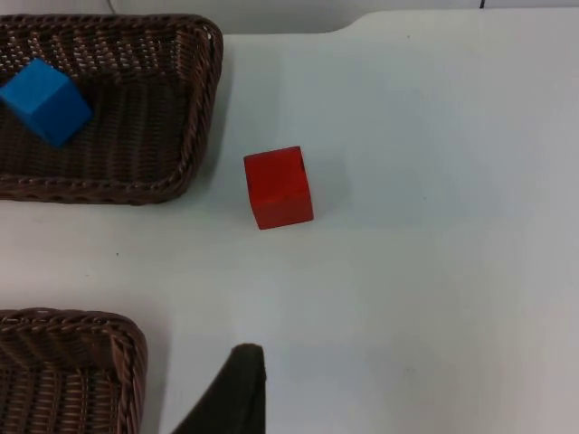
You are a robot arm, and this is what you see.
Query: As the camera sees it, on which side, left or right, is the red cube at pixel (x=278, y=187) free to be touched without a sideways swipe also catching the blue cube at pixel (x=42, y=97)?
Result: Right
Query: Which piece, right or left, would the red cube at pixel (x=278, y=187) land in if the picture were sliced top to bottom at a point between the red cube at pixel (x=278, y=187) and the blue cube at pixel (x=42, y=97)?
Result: Right
